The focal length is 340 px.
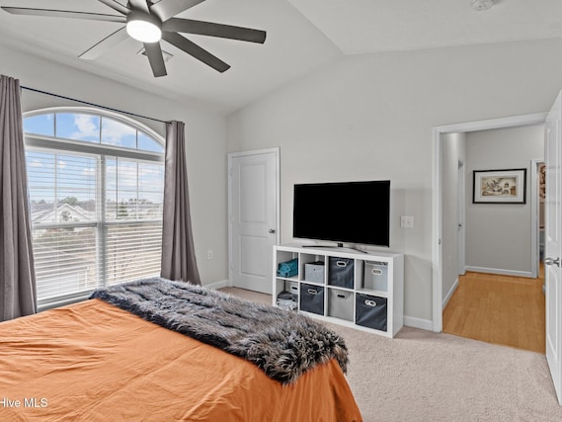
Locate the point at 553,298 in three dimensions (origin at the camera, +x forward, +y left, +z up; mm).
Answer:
(2400, -1903, -614)

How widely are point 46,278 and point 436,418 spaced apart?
328 centimetres

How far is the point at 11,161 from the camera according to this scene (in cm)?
262

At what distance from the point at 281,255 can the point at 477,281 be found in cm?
355

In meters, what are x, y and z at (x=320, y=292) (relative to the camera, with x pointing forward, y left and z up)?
(3.65, -0.42, -0.87)

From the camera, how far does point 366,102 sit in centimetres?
373

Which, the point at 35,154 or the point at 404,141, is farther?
the point at 404,141

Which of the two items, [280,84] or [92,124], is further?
[280,84]

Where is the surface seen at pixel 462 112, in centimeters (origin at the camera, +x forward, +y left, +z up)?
(320, -170, 93)

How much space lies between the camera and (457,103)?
3222 mm

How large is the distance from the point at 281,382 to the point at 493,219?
6.08 m

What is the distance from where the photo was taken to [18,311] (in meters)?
2.68

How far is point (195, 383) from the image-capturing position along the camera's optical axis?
1220mm

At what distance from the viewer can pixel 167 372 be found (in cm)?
130

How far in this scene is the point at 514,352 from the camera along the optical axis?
9.47 ft

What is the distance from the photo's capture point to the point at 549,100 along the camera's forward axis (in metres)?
2.84

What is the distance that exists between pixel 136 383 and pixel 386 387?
1.78 meters

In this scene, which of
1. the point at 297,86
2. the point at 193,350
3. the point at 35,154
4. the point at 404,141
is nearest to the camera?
the point at 193,350

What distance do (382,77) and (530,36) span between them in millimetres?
1252

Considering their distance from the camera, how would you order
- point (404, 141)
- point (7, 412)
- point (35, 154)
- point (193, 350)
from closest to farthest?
1. point (7, 412)
2. point (193, 350)
3. point (35, 154)
4. point (404, 141)

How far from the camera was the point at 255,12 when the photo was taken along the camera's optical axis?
112 inches

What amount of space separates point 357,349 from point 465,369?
823 mm

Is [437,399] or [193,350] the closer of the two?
[193,350]
